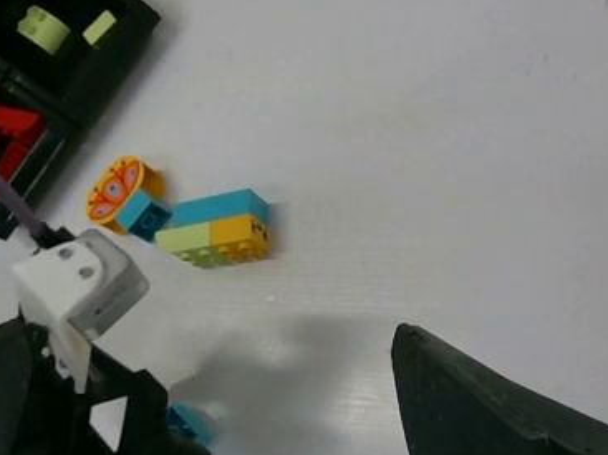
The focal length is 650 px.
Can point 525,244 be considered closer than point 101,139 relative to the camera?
Yes

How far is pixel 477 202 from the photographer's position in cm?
43.3

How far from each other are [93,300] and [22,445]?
0.085 metres

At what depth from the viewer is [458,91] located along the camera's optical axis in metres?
0.464

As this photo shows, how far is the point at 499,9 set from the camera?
473 mm

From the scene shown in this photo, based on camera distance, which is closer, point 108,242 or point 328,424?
point 108,242

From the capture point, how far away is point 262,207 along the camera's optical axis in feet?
1.562

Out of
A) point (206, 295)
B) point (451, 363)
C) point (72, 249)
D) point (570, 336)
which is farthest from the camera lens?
point (206, 295)

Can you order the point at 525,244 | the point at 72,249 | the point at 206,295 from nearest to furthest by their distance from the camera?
the point at 72,249
the point at 525,244
the point at 206,295

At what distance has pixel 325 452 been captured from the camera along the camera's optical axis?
41.5 cm

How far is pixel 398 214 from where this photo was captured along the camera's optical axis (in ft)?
1.477

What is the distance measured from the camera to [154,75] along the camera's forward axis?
0.576 m

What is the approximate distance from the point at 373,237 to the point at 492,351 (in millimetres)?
107

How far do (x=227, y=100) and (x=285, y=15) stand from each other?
0.276ft

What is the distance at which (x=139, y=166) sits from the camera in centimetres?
50.8

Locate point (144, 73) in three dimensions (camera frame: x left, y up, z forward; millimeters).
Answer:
(144, 139, 582)

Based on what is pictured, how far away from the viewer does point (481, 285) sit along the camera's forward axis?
16.35 inches

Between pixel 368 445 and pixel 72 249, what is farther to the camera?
pixel 368 445

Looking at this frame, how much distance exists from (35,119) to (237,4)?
0.207m

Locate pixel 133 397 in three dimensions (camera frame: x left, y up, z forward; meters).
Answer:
(0.085, -0.085, 0.314)

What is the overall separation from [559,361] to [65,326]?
0.275m

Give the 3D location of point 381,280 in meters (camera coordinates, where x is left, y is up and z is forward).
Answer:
(-0.051, -0.036, 0.439)

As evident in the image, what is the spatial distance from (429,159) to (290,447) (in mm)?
215
